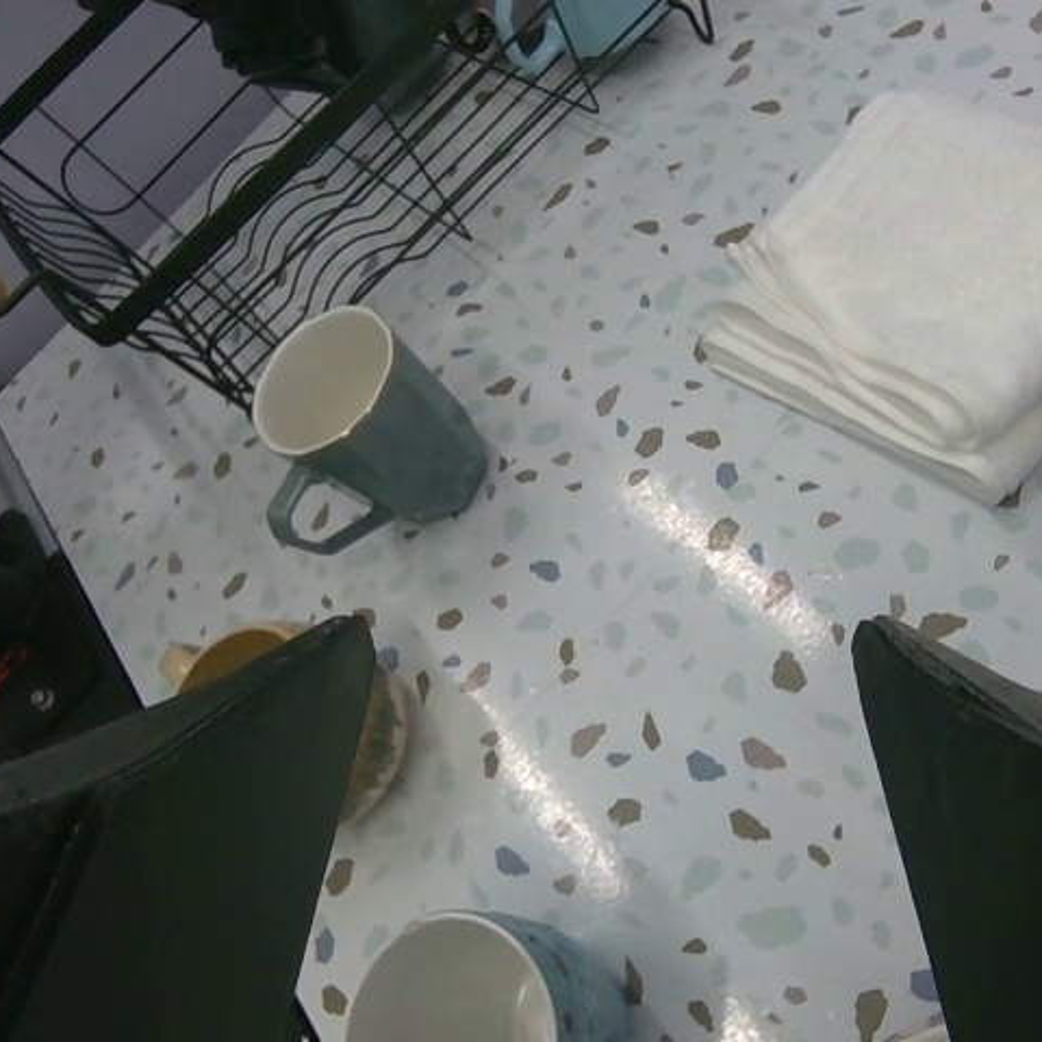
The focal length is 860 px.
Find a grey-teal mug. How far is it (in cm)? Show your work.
Location: (350, 370)
Edge pixels: (322, 315), (388, 520)
Size in pixels = sqrt((388 - 322)^2 + (520 - 315)^2) = 215 px
Real size ≈ 11.2 cm
Depth = focal length * real size / size in pixels = 860 * 11.2 / 215 = 44.8 cm
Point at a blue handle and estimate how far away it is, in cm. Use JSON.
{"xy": [302, 478], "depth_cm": 41.2}
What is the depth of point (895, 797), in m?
0.131
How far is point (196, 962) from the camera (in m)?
0.090
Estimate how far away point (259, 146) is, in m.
0.730
